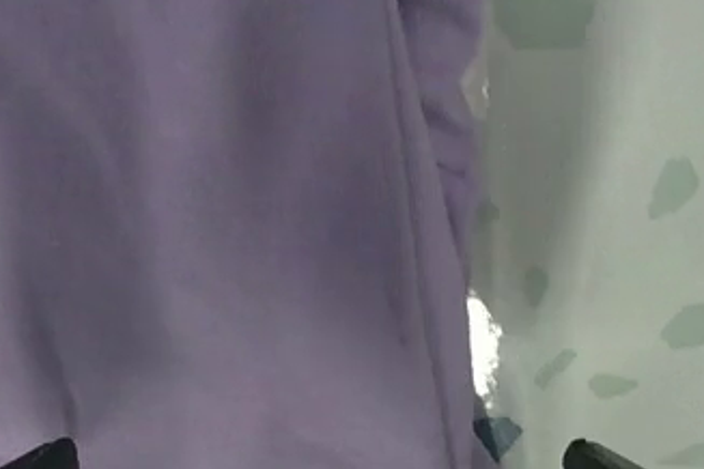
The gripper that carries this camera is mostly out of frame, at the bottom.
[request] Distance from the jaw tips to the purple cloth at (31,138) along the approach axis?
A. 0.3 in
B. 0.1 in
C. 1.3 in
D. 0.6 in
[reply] C.
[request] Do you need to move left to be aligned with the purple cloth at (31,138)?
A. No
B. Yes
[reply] B.
